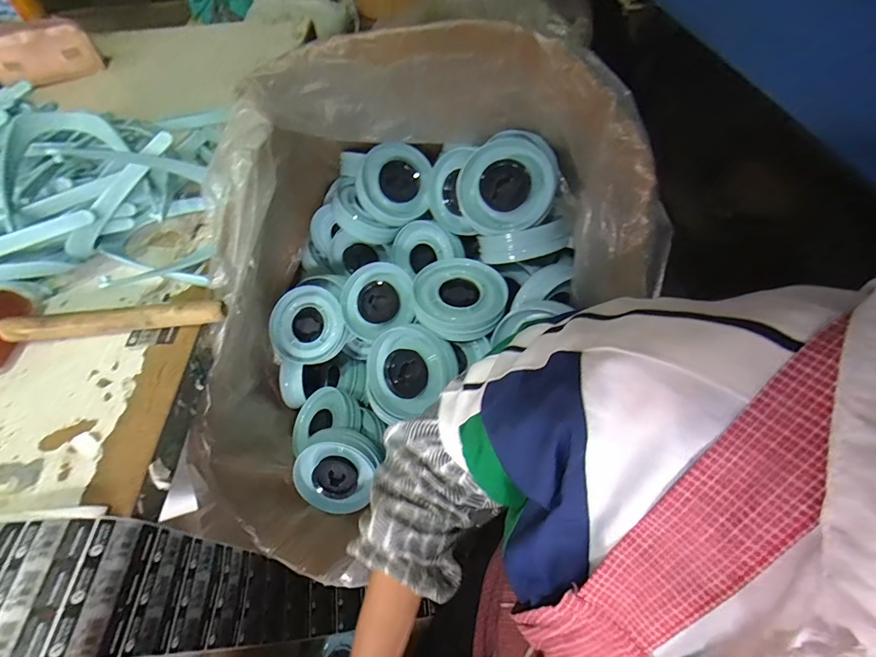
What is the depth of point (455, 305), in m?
0.560
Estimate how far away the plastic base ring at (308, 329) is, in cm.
70.1
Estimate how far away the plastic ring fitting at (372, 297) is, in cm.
66.0
